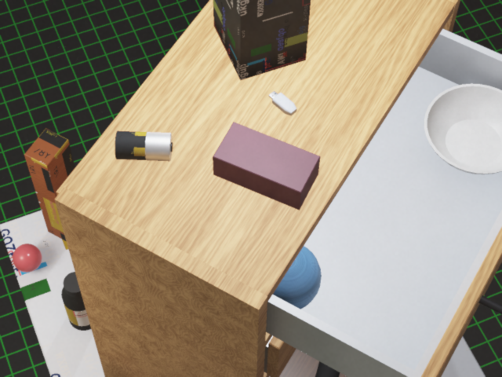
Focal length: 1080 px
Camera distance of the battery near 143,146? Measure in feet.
roughly 3.2 ft
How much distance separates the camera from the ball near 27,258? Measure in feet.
roughly 4.8 ft
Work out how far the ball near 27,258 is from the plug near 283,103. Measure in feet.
roughly 1.9 ft
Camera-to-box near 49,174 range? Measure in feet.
roughly 4.5 ft
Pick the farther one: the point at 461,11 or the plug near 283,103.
the point at 461,11
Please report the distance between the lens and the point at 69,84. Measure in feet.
roughly 8.5 ft
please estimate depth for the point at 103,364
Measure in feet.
roughly 4.3 ft
